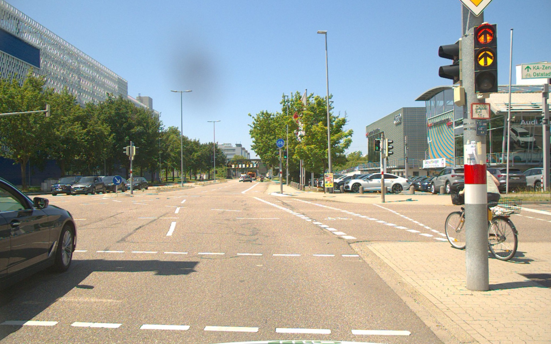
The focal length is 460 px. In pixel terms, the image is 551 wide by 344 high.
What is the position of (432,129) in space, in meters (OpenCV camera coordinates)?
(20.40, -5.08, 61.80)

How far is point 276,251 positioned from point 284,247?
553mm

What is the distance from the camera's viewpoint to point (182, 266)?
7.32 m

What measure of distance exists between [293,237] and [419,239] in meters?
2.80

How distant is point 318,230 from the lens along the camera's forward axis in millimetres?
11866

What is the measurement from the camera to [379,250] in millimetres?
8840

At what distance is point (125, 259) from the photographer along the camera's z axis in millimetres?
7828

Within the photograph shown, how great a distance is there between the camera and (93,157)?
76961 mm

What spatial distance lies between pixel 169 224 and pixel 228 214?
3.49 m

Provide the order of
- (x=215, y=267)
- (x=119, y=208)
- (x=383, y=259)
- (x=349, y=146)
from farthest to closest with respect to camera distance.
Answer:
(x=349, y=146)
(x=119, y=208)
(x=383, y=259)
(x=215, y=267)

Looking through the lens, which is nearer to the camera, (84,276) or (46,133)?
(84,276)

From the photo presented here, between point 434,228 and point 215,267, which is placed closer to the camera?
point 215,267

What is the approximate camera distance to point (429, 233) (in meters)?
11.2

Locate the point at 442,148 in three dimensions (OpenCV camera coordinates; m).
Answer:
(20.43, -2.51, 58.11)

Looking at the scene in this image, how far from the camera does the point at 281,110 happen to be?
6689cm

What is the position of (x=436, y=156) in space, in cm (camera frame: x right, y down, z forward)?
(2041, -165, 6054)

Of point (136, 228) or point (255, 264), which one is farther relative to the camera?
point (136, 228)

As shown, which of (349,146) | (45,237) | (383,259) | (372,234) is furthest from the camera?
(349,146)

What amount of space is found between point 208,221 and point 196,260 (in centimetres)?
608

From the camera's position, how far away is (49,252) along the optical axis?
5.94 m

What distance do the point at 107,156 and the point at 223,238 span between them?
7378 centimetres

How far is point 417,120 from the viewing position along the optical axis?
75.7 meters

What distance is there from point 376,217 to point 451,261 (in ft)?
23.3
